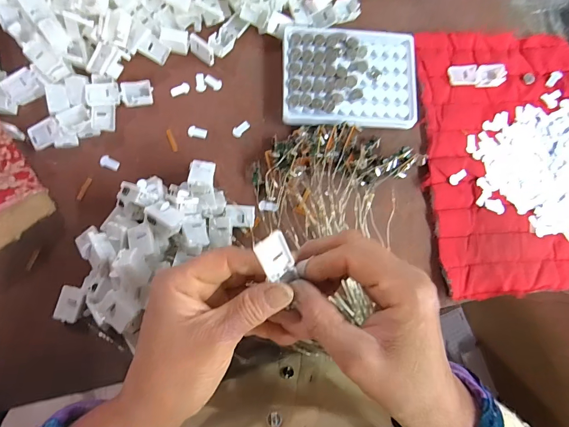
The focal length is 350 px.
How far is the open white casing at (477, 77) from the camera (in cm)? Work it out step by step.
Opposite edges: (448, 77), (507, 75)
Physical size ≈ 6.1 cm
Size in pixels = √((507 − 448)² + (77 − 75)²) = 59 px
Depth = focal length × physical size ÷ size in pixels = 350 × 6.1 ÷ 59 = 36.2 cm
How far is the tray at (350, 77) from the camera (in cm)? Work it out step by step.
Opposite edges: (282, 77), (416, 77)
Physical size ≈ 13.2 cm
Size in pixels = 416 − 282 = 134 px
Depth = focal length × physical size ÷ size in pixels = 350 × 13.2 ÷ 134 = 34.5 cm
